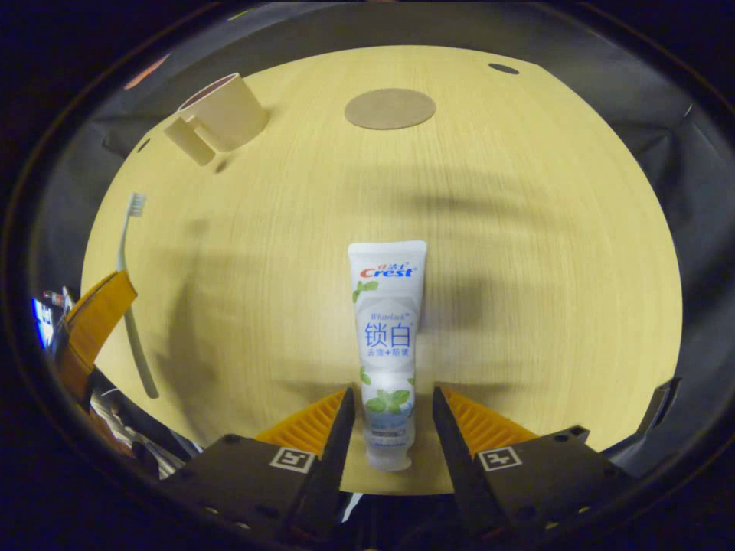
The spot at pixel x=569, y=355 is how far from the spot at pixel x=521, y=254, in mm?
95 millimetres
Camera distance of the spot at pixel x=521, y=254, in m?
0.148 metres
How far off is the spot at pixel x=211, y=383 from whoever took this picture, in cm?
16.8 centimetres
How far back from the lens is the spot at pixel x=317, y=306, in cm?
16.4 centimetres
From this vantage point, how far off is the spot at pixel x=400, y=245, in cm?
16.0 centimetres
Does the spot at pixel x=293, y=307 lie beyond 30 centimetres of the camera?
nope
